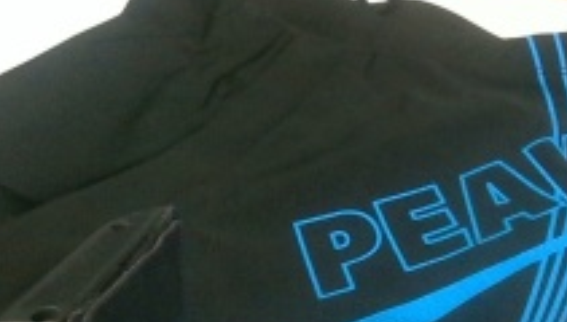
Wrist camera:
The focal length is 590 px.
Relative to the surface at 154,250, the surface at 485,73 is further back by 8 inches.
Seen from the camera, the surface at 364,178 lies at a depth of 10 inches.
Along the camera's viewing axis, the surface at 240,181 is 11 inches out.
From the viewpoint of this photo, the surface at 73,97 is 14 inches away.
